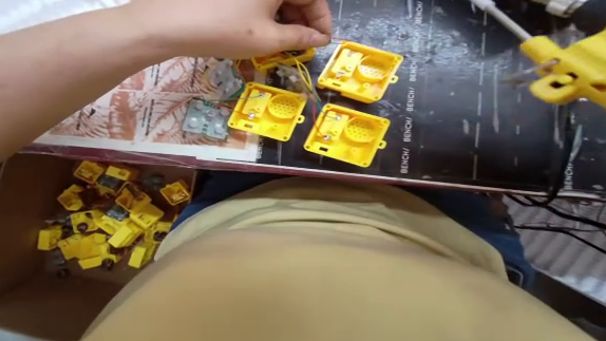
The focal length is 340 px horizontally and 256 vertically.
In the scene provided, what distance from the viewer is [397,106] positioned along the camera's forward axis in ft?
0.820

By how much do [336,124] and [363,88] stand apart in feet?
0.136

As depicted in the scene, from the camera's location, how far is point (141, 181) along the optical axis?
0.593m

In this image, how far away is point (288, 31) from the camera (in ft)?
0.556

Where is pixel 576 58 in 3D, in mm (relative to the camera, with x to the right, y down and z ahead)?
(100, -56, 134)

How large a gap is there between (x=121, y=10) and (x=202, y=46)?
0.133 feet

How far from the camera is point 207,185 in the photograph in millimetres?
445

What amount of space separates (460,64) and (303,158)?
0.144m

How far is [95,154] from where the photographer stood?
0.812ft

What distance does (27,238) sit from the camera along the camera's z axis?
0.552 m

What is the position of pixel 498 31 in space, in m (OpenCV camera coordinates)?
(0.140, -0.133, 0.246)

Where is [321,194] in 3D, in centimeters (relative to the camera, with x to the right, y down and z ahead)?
(1.6, 2.7, 34.6)

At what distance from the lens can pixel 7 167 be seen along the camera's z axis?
0.455 meters

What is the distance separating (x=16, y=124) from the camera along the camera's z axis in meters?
0.131

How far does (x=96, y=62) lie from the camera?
0.394ft
